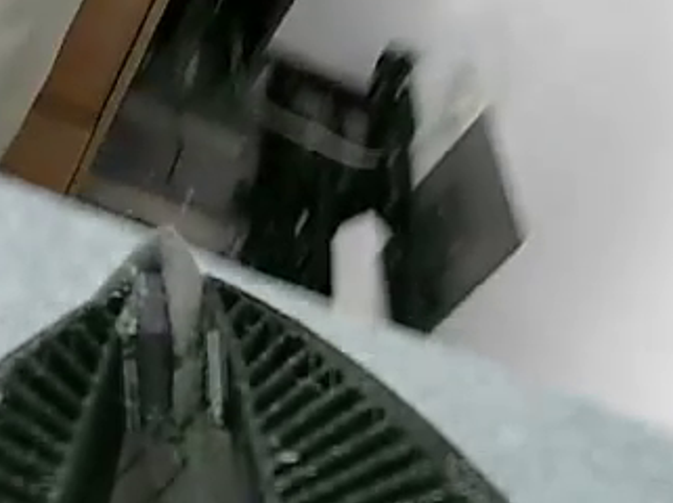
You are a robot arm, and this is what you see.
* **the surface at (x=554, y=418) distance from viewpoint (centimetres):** 62.6
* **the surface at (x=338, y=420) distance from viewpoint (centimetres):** 9.8
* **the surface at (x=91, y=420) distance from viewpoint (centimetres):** 9.8
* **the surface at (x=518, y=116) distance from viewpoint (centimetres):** 130.2
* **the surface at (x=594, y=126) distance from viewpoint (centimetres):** 115.9
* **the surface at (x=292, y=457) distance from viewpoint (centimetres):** 9.4
